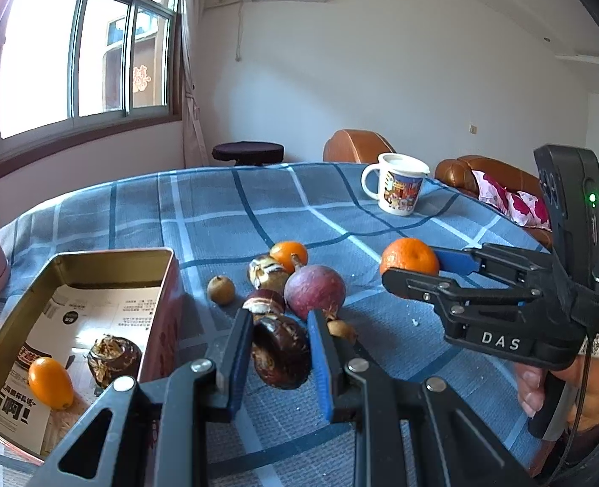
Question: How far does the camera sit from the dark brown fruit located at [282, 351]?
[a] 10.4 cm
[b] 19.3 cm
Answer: a

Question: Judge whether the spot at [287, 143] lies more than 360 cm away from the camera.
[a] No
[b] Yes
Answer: a

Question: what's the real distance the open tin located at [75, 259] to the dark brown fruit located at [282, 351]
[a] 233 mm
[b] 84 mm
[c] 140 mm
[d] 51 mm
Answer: a

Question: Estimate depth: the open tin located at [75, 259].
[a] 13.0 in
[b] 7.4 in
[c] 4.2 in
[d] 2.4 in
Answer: b

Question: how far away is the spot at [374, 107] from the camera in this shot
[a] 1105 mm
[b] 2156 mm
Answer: b

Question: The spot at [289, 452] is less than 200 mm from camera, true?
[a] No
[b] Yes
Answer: b

